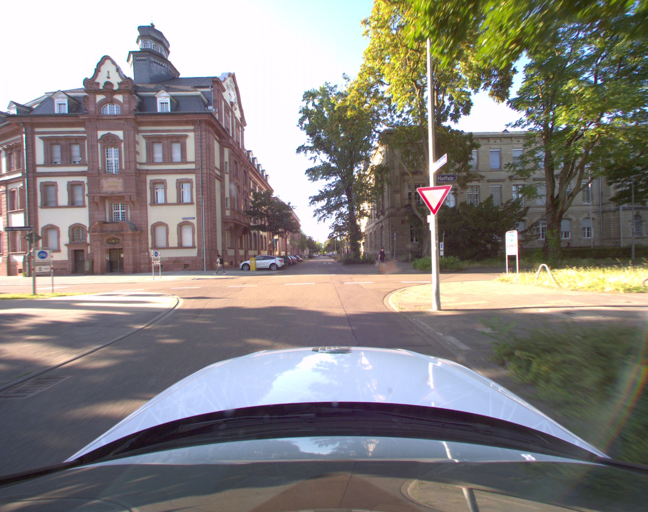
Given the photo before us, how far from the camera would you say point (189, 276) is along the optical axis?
19.6 m

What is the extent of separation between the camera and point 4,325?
5.65 meters

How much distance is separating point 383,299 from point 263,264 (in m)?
19.4

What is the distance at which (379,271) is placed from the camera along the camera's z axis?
65.4 ft

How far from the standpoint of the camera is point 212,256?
24.0 metres

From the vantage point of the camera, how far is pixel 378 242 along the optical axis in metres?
38.1

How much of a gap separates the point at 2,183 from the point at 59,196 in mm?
8588

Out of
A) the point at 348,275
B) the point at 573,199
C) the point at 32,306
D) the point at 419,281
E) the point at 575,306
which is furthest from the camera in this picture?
the point at 573,199

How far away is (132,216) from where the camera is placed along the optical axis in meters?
24.0

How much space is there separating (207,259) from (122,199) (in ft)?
33.7

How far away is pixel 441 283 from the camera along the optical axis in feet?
38.9

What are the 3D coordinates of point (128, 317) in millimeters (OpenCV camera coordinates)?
(-5313, 1650, 6433)

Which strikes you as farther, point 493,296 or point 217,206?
point 217,206

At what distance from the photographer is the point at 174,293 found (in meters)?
10.8

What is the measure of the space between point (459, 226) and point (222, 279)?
23.0m

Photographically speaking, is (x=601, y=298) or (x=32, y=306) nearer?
(x=601, y=298)

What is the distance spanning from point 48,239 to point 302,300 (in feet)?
104

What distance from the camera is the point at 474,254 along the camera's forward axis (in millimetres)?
23643

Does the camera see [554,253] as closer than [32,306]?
No

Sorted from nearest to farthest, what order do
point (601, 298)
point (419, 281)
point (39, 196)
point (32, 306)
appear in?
point (601, 298) → point (32, 306) → point (419, 281) → point (39, 196)

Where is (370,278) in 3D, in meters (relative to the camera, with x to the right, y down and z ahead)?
(2.47, 1.40, 14.12)

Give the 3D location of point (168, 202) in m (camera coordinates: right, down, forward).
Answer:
(-15.87, -5.09, 24.09)

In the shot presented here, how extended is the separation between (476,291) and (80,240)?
3389 cm
